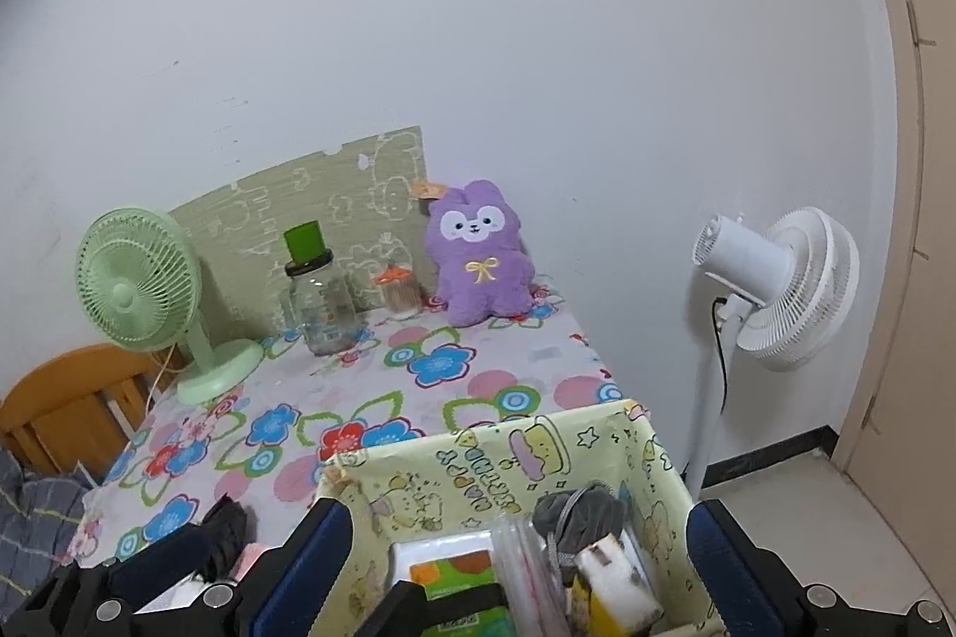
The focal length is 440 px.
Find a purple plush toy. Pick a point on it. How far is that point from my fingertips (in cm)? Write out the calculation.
Where the fingertips would meet: at (521, 503), depth ≈ 12.9 cm
Purple plush toy: at (471, 230), depth ≈ 58.0 cm
Forward = object depth − fingertip depth = 58.0 − 12.9 = 45.1 cm
Right of the fingertips ≈ -6.5 cm
Down from the fingertips ≈ -24.8 cm
Straight-line distance = √(forward² + right² + down²) = √(45.1² + (-6.5)² + (-24.8)²) = 51.9 cm
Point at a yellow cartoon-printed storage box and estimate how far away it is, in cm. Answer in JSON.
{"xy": [444, 484], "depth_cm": 26.6}
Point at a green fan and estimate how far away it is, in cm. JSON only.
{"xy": [159, 281], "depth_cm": 41.0}
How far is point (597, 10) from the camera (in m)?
0.497
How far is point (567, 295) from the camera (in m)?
0.768
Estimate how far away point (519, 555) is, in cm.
24.8
